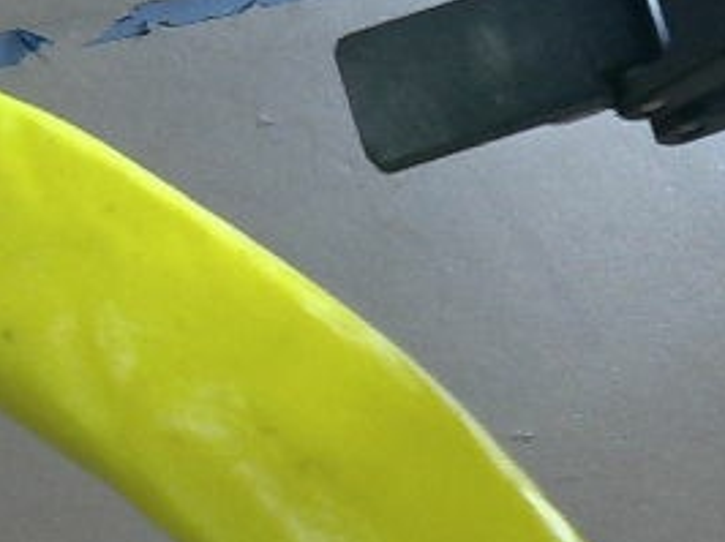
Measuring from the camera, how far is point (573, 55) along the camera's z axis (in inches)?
8.28

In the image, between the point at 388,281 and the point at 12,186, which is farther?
the point at 388,281

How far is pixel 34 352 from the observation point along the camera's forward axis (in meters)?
0.141

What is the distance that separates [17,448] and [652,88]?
0.611 ft

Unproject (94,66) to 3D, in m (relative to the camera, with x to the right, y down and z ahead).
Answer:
(-0.075, -0.058, 0.373)

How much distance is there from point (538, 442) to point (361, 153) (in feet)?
0.352

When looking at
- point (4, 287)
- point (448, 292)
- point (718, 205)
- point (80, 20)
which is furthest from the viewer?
point (718, 205)

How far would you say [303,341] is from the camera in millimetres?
141

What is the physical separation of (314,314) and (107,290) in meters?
0.022

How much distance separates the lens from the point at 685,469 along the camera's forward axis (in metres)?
0.420

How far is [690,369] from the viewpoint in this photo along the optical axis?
440 millimetres

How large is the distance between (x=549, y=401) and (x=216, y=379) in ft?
0.910

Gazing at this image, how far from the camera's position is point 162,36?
1.273 ft

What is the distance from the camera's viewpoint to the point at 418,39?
21.1cm

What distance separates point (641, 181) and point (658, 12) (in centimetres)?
26.7

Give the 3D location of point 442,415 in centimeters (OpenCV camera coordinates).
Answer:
(0.9, 1.6, 13.9)

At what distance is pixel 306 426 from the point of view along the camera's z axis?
13.6cm

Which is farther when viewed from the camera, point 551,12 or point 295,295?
point 551,12

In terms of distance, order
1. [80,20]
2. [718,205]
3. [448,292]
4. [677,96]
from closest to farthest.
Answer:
[677,96]
[80,20]
[448,292]
[718,205]

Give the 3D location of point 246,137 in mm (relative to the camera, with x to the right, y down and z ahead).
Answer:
(-34, -40, 388)

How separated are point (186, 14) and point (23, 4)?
1.91 inches

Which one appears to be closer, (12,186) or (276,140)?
(12,186)

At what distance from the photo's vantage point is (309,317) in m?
0.142
